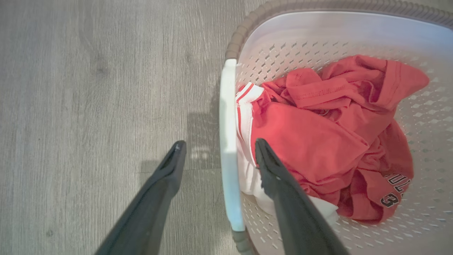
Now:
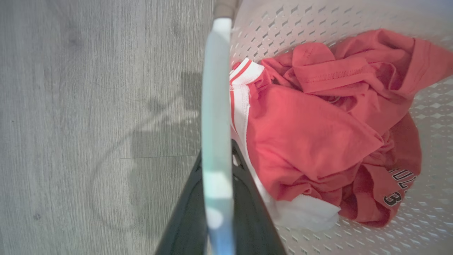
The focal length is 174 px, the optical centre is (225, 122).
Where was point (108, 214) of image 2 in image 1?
hidden
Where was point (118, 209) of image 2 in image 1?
hidden
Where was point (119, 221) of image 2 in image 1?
hidden
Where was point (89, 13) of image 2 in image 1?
[115, 47]
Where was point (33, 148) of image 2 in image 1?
[54, 164]
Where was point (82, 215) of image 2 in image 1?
[95, 231]
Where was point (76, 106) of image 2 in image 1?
[99, 124]
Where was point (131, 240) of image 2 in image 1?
out of view
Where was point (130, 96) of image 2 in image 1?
[147, 115]
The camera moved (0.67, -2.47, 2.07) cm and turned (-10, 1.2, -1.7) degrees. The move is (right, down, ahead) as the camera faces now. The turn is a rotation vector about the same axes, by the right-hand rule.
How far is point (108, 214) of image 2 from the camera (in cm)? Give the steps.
In image 1: hidden, so can't triangulate
Depth ≈ 24.0 cm
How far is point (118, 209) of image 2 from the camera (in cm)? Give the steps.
In image 1: hidden, so can't triangulate
Depth ≈ 24.1 cm
